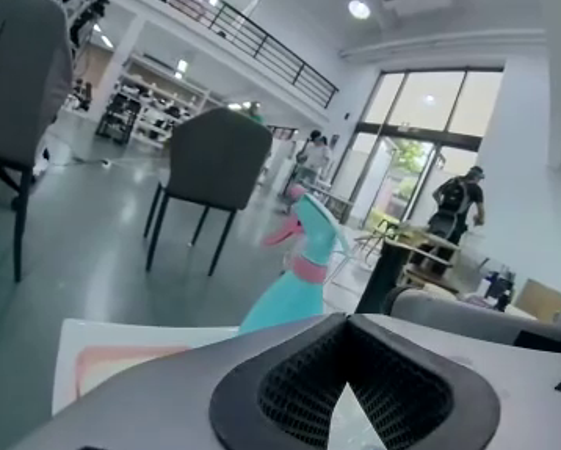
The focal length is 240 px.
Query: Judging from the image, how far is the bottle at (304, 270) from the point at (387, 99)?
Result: 6.25 metres
